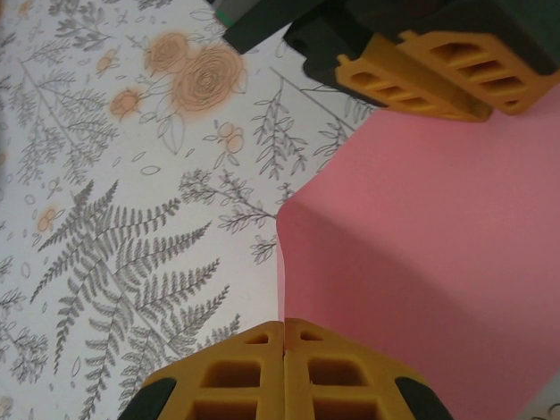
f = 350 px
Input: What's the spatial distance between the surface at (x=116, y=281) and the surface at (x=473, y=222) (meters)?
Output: roughly 0.156 meters
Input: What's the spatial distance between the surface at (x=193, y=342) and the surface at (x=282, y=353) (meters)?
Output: roughly 0.083 meters
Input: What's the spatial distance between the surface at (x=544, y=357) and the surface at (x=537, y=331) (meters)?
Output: roughly 0.007 meters
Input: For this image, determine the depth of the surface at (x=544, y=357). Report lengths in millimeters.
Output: roughly 100 millimeters
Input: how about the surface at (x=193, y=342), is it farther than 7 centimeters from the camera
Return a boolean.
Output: true
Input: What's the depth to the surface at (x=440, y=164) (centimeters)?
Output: roughly 12.6 centimeters
